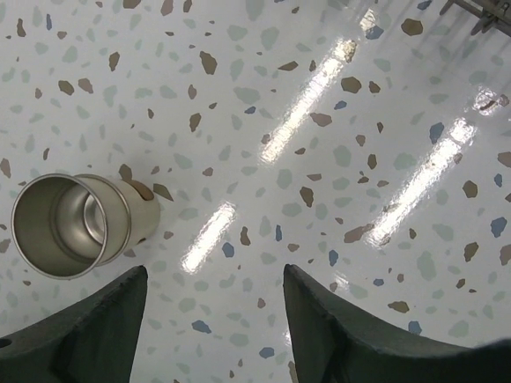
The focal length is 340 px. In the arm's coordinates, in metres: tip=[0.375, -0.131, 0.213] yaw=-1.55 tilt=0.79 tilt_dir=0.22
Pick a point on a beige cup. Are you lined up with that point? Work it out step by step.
Beige cup: pixel (73, 222)
Where the gripper would land if lowered vertically: (263, 223)
Error right in the image ≈ -0.154 m
Error up in the image ≈ 0.006 m
Image right, in the arm's axes = (cos(yaw), sin(yaw)) = (cos(-1.55), sin(-1.55)) = (0.021, -1.000)
Image up, in the arm's axes = (-sin(yaw), cos(yaw)) = (1.000, 0.021)
Move = error right * image right + error up * image up = -0.154 * (0.021, -1.000) + 0.006 * (1.000, 0.021) = (0.003, 0.154) m
Target = tip + move = (0.375, -0.131) + (0.003, 0.154) = (0.378, 0.023) m
Distance to move = sqrt(0.003^2 + 0.154^2) = 0.154 m
Lined up (within 0.02 m)? 0.154 >= 0.02, so no
